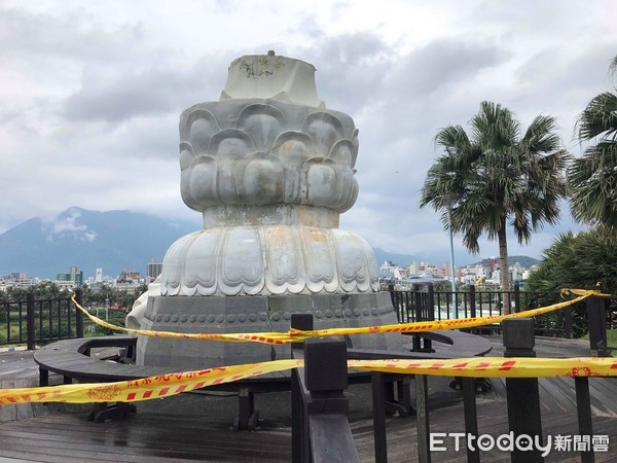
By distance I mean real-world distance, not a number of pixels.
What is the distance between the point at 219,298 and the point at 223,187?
132 centimetres

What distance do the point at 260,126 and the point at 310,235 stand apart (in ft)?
4.56

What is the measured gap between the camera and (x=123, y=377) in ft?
14.6

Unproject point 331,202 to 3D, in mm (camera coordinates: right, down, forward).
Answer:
(284, -360, 6301)

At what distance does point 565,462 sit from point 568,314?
23.9 ft

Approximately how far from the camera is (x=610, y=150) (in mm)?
8930

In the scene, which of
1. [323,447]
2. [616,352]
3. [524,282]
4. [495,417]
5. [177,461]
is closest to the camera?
[323,447]

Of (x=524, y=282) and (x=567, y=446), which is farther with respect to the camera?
(x=524, y=282)

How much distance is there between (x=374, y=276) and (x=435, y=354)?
212cm

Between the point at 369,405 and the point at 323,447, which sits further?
the point at 369,405

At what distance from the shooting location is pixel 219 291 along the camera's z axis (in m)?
5.55

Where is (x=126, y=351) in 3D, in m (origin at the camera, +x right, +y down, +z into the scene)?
(-2.49, 1.65, 7.05)

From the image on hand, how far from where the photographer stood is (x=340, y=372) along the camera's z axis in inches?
66.1

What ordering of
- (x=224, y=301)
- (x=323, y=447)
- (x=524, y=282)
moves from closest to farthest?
(x=323, y=447) → (x=224, y=301) → (x=524, y=282)

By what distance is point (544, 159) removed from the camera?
14.4 meters

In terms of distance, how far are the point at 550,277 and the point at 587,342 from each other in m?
4.57

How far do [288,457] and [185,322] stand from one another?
231 cm

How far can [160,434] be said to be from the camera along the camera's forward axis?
4219mm

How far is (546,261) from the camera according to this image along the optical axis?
1465 cm

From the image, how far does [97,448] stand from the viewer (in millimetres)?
3898

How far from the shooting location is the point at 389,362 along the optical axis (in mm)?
2061

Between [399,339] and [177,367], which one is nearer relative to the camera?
[177,367]

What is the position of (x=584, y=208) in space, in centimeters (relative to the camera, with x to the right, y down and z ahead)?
(496, -42, 923)
